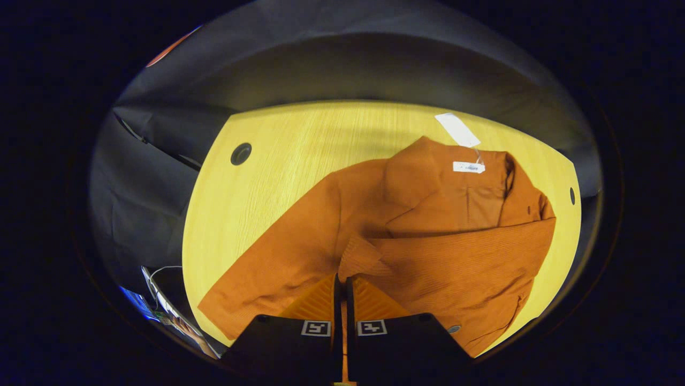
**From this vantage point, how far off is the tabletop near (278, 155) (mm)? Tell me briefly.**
Roughly 245 mm.

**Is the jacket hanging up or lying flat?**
Lying flat

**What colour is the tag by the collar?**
The tag by the collar is white.

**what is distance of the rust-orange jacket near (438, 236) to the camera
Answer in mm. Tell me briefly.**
167 mm from the camera.

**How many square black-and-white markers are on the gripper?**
There are two square markers on the gripper.

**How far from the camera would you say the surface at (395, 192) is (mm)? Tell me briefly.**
The surface at (395, 192) sits about 194 mm away.

